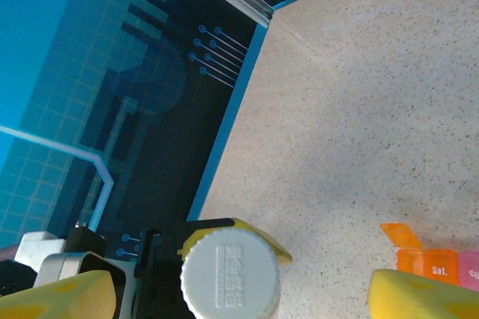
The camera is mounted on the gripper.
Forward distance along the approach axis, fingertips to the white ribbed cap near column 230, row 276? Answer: Approx. 28 mm.
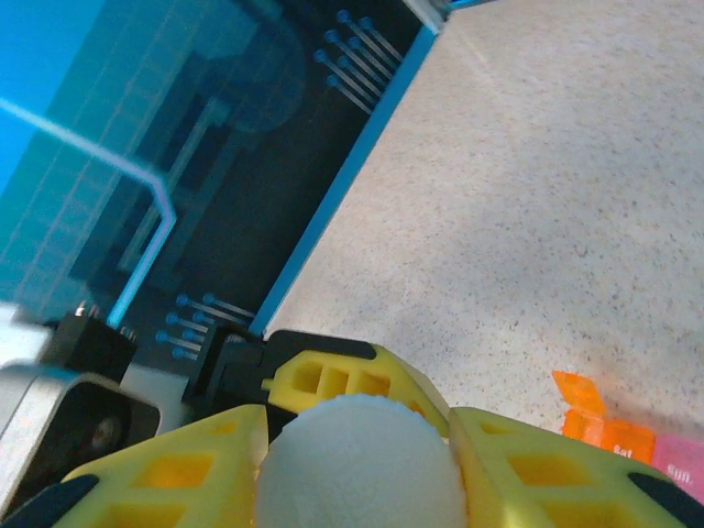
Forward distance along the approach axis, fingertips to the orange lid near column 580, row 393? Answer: Approx. 158 mm.
